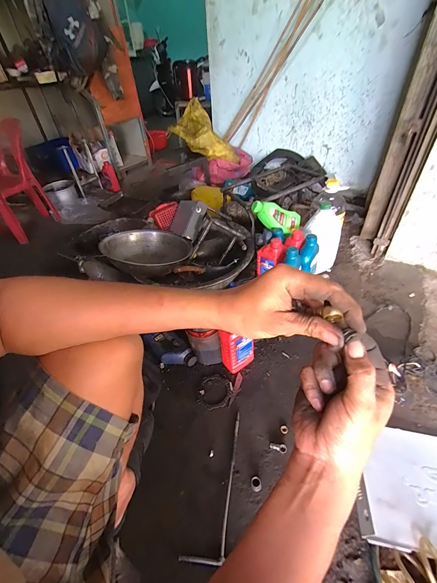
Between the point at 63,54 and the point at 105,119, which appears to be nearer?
the point at 63,54

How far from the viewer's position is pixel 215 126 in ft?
6.043

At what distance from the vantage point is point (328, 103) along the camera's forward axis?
4.771 feet

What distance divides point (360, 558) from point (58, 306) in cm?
74.9

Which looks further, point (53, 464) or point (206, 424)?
point (206, 424)

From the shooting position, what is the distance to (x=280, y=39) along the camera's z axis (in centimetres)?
137.8

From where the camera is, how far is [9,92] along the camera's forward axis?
191.7cm

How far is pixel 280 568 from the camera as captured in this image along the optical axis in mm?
235

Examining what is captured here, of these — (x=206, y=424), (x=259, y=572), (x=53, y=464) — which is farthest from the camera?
(x=206, y=424)

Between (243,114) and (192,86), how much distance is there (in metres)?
0.749

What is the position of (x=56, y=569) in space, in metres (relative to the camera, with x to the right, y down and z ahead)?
(-0.181, 0.309, 0.289)

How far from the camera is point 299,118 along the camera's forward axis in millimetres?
1570

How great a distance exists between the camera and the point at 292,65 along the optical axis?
1.431 metres

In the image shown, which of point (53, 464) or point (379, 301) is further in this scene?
point (379, 301)

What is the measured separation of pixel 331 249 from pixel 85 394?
1.117m

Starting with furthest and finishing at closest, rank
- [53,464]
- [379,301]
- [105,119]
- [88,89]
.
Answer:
[105,119] → [88,89] → [379,301] → [53,464]

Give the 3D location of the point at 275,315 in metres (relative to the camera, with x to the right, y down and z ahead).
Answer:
(0.060, 0.024, 0.269)

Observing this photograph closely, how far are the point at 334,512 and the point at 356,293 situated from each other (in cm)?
96.6

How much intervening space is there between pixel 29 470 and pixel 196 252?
92.3 cm

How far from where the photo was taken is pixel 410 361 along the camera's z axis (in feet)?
2.603

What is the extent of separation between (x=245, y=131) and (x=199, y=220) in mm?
1075

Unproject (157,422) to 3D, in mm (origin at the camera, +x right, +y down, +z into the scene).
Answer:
(-182, 391, 772)

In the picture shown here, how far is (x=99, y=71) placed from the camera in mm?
1666
